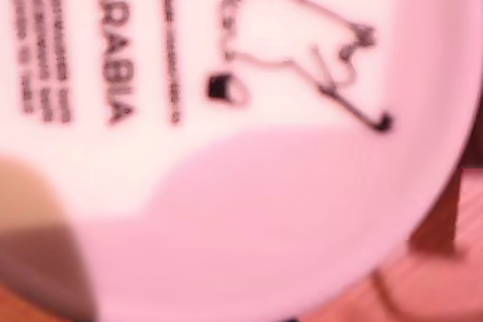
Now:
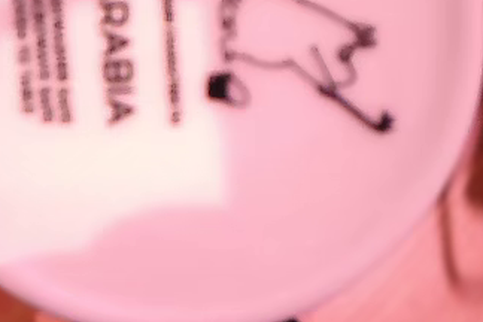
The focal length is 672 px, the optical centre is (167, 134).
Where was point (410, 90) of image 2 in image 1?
moved
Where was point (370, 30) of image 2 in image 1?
moved
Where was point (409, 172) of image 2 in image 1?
moved
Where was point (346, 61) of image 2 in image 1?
moved
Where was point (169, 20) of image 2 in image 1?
moved
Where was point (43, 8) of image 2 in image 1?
moved
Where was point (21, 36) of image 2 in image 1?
moved
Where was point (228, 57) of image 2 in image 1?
moved
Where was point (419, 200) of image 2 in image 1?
moved
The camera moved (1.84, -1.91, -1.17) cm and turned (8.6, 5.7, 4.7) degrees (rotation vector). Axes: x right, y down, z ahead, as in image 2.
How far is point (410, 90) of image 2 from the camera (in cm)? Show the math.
In image 1: it moved, so can't triangulate
Depth ≈ 8.2 cm
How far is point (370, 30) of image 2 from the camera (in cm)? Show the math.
In image 1: it moved, so can't triangulate
Depth ≈ 8.3 cm
